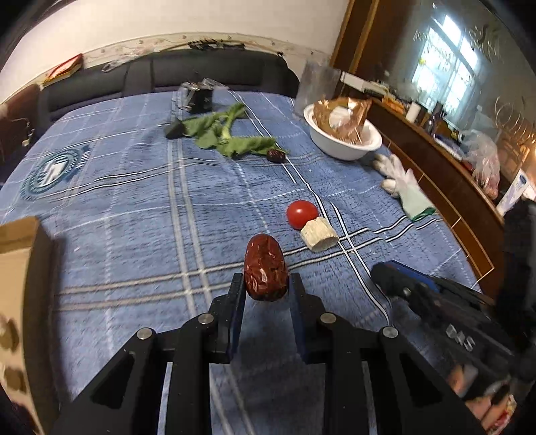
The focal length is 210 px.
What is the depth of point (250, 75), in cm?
97.9
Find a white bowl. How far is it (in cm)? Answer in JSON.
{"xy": [334, 147], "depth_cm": 30.6}
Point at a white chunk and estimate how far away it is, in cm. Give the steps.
Pixel: (319, 236)
Opposite edges: (305, 243), (331, 227)
Apparent size = sqrt((331 - 305)**2 + (243 - 227)**2) = 31 px
Real size ~ 2.8 cm
Depth = focal length * real size / apparent size = 210 * 2.8 / 31 = 19.0 cm
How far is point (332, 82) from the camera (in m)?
0.356
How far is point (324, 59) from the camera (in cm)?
112.9
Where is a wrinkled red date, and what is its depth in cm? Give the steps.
Pixel: (265, 268)
Opposite edges: (244, 267), (286, 267)
Apparent size = 286 - 244 = 42 px
Real size ~ 2.4 cm
Depth = focal length * real size / apparent size = 210 * 2.4 / 42 = 12.0 cm
